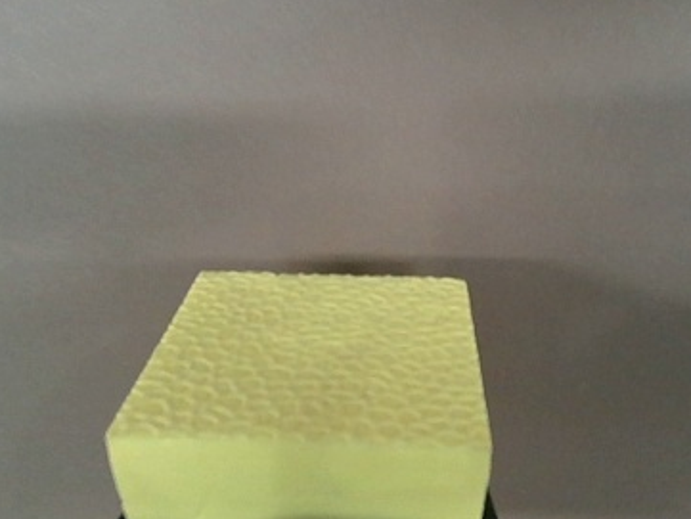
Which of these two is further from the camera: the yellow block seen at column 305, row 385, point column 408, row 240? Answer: point column 408, row 240
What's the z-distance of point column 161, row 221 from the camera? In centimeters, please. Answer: 19.6 cm
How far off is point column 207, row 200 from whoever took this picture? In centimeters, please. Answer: 19.3 cm
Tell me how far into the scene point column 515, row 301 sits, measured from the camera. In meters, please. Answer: 0.197 m
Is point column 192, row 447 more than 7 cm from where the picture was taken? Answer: yep
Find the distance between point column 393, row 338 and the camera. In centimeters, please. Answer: 14.1 cm
